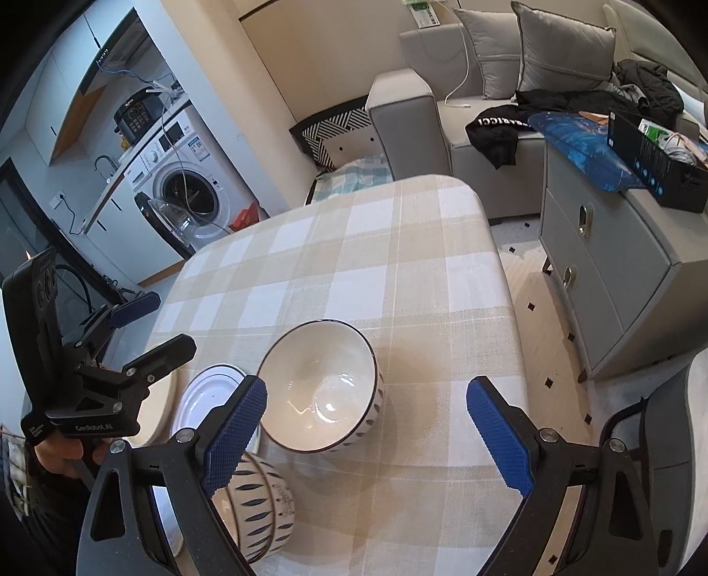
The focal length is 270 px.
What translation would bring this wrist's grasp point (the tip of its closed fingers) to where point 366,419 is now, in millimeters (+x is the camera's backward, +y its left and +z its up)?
(-50, 2, -42)

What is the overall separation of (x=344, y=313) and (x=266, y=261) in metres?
0.211

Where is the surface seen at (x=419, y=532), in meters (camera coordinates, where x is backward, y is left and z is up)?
(-0.161, -0.043, -0.183)

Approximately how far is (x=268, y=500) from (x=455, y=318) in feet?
0.768

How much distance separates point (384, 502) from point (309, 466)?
0.266 ft

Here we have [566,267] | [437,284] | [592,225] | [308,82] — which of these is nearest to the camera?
[437,284]

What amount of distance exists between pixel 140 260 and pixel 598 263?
2.554 m

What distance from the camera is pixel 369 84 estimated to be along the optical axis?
1044 millimetres

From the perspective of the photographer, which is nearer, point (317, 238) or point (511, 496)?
point (511, 496)

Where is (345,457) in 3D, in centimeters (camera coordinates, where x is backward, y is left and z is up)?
(-22.1, 2.0, -13.7)

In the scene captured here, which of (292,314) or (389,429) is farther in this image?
(292,314)

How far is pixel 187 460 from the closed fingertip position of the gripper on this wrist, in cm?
9.1

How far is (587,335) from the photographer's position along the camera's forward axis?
0.425 metres

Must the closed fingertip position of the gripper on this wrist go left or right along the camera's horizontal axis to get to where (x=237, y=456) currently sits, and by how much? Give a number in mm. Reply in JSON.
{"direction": "left", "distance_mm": 46}

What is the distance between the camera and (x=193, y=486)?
0.047 metres

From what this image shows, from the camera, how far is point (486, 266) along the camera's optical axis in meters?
0.281

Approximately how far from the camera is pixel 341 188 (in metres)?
1.253

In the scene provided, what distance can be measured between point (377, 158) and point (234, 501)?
1.577m

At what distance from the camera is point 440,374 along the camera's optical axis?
236 millimetres

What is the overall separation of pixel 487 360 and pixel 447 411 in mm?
59

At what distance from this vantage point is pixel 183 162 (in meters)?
0.861

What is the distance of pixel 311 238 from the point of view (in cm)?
42.8

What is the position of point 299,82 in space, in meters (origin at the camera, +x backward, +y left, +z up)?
(-1.035, 0.358, 1.184)

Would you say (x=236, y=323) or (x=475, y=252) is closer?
(x=475, y=252)

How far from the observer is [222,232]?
1204 millimetres

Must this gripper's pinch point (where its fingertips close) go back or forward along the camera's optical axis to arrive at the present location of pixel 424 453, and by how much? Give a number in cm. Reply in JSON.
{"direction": "forward", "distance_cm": 7.1}

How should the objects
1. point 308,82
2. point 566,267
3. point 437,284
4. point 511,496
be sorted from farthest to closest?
point 308,82
point 566,267
point 437,284
point 511,496
